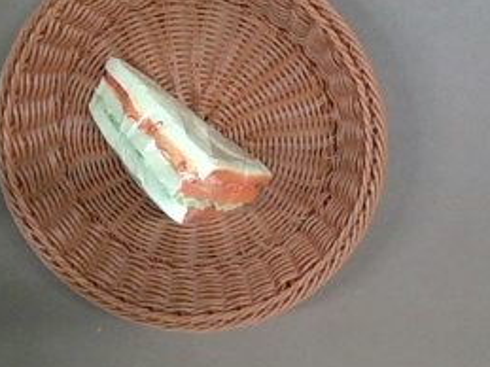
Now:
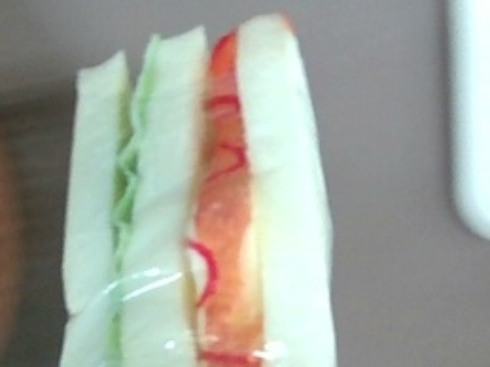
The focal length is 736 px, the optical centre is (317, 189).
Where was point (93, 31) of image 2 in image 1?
[427, 64]
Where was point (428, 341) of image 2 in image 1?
out of view
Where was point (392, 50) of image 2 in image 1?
out of view
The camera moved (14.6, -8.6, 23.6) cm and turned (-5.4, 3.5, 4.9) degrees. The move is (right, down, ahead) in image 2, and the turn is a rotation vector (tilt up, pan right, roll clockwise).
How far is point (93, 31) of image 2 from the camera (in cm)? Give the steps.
Same point in image 1: (427, 64)
Lens distortion: small
With the camera's turn undone = (427, 64) rotated by (5.4, -3.5, -4.9) degrees = (369, -15)
Shift in x = 369 - 93 = 276 px
Pixels from centre = 369 - 317 = 52 px
Depth = (focal length * move right - pixels from centre * move ahead) / shift = (736 * 14.6 - 52 * 23.6) / 276 = (10745.6 - 1227.2) / 276 = 9518.4 / 276 = 34.5 cm
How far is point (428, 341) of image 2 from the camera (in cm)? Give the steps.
Same point in image 1: out of view, so can't triangulate
Estimated depth: about 41.3 cm
